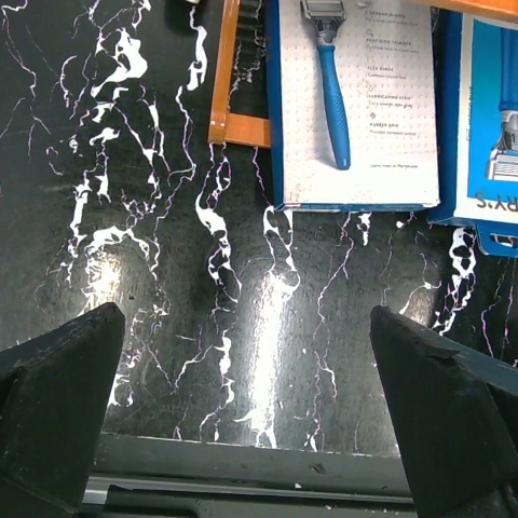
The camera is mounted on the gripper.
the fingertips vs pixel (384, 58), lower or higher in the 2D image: Lower.
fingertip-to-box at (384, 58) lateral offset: Right: 9.1 cm.
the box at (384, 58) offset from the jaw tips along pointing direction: 21.5 cm.
